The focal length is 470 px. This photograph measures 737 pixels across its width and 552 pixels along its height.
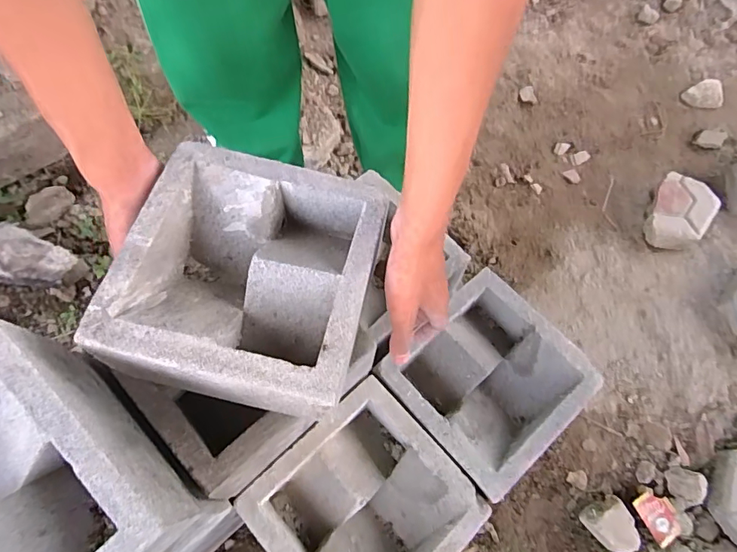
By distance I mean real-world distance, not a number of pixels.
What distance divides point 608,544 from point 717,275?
59.5cm

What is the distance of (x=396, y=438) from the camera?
54.9cm

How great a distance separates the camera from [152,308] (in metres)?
0.379

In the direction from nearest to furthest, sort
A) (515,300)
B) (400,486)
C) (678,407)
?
(400,486) < (515,300) < (678,407)

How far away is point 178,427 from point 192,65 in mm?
438

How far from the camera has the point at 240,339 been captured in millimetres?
404

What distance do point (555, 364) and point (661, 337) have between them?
52.8 centimetres

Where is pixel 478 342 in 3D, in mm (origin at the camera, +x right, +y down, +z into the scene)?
(136, 82, 577)

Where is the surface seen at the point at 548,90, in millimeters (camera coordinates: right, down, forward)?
(456, -469, 1192)

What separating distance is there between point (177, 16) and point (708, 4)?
1369mm

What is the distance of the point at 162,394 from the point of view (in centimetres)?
42.6

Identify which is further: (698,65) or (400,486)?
(698,65)

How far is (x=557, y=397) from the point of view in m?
0.551

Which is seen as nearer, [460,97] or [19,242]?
[460,97]

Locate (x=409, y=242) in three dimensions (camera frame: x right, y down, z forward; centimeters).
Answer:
(3.4, -2.7, 38.3)

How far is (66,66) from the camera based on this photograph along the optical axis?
0.347m

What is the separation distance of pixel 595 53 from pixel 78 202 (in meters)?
1.269

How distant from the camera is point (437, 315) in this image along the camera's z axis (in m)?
0.441

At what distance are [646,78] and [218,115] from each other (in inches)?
43.17

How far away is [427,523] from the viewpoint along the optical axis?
51.3 centimetres

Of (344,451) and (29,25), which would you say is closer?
(29,25)

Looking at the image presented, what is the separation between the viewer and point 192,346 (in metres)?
0.351

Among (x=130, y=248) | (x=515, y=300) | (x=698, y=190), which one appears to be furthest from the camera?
(x=698, y=190)
